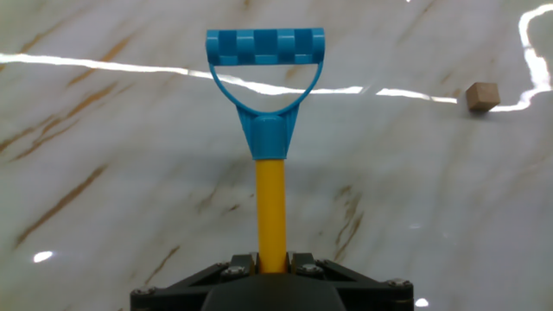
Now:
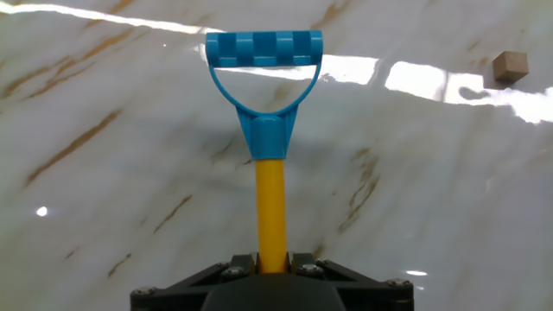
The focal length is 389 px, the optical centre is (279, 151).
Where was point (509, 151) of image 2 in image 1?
[488, 178]
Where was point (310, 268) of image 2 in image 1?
on the gripper
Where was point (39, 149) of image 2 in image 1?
[28, 209]
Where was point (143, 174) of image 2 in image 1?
[131, 227]
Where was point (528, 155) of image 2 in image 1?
[507, 181]
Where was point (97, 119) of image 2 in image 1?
[84, 175]
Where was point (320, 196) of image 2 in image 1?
[308, 236]
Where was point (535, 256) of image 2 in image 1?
[522, 281]
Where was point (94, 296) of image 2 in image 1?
out of view
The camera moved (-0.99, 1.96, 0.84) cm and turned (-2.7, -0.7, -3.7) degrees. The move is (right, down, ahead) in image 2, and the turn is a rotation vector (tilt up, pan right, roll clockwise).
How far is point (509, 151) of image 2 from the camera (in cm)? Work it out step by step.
In image 1: (488, 178)
Lens distortion: small
Corrected for the turn = (488, 178) rotated by (2.7, 0.7, 3.7) degrees = (492, 173)
Shift in y = 173 − 151 = 22 px
Pixels from centre = 173 − 151 = 22 px
Depth = (focal length × move down − pixels from centre × move ahead) / shift = (389 × 1.96 − 22 × 0.84) / 22 = (762.44 − 18.48) / 22 = 743.96 / 22 = 33.8 cm
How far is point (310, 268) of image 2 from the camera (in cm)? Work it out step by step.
In image 1: it moves with the camera, so can't triangulate
Estimated depth ≈ 14.0 cm
